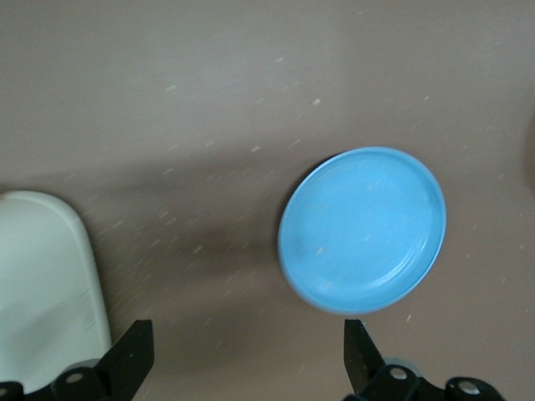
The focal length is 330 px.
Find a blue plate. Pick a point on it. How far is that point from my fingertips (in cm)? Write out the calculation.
Where the fingertips would meet: pixel (249, 326), depth ~ 16.4 cm
Blue plate: pixel (363, 229), depth ~ 38.6 cm
Ahead = object depth - fingertip depth = 38.6 - 16.4 = 22.2 cm
Right of the fingertips ~ 12.1 cm
Down from the fingertips ~ -3.2 cm
Distance = sqrt(ahead**2 + right**2 + down**2) = sqrt(22.2**2 + 12.1**2 + (-3.2)**2) = 25.5 cm
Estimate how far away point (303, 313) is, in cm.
40.8
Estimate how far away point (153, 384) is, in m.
0.40
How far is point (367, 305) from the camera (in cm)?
39.6
